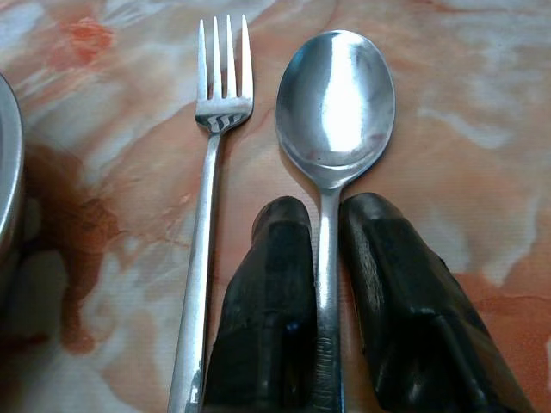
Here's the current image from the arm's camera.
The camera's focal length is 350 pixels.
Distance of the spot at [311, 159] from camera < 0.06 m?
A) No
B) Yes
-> A
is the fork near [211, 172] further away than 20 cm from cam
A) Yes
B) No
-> B
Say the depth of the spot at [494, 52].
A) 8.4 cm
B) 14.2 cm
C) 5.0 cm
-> B
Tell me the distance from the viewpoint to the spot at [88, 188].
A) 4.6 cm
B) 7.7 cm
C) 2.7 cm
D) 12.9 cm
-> D
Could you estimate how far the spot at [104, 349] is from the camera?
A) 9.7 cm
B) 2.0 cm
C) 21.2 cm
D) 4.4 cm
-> A
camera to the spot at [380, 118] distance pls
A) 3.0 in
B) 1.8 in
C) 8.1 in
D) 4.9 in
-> D
